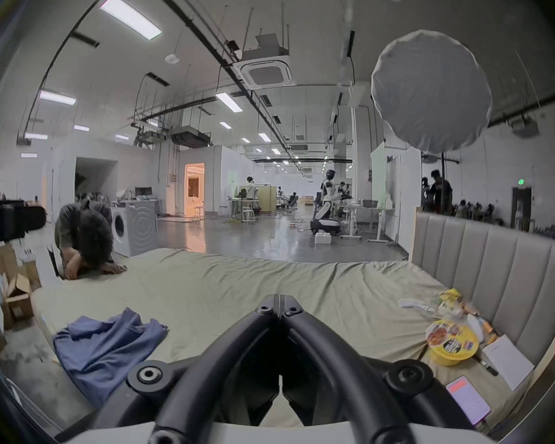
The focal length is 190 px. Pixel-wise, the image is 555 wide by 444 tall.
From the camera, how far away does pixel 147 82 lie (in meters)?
4.432

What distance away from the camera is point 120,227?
2.229 meters

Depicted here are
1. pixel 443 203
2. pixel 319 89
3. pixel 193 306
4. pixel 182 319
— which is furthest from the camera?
pixel 319 89

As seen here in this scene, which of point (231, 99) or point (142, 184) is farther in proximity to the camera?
point (142, 184)

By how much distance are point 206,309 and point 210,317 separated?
0.057 meters

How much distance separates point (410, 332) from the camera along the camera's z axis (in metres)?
0.459

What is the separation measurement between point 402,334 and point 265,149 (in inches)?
318.21

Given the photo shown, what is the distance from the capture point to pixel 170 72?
4311mm

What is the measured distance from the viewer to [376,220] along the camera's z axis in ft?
16.445

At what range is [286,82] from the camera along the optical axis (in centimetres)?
316.0

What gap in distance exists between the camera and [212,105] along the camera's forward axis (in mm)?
6378

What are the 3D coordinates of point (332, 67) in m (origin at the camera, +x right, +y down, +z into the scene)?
(1.725, -4.822, 4.453)

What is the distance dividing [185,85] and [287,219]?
20.518 feet

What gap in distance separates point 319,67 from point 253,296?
21.587 ft

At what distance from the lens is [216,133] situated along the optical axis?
24.579 feet

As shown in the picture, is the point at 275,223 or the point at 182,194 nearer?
the point at 275,223

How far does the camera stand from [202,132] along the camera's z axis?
700.9cm

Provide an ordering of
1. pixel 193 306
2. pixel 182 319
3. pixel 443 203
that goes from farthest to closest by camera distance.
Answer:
1. pixel 443 203
2. pixel 193 306
3. pixel 182 319

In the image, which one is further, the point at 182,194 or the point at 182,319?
the point at 182,194

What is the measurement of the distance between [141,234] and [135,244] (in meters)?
0.175

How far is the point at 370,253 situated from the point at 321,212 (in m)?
1.725

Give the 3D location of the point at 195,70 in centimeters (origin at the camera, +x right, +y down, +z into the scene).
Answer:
(-266.7, -484.8, 440.2)

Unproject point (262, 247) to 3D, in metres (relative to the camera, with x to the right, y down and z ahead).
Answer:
(-0.286, 0.479, 3.458)
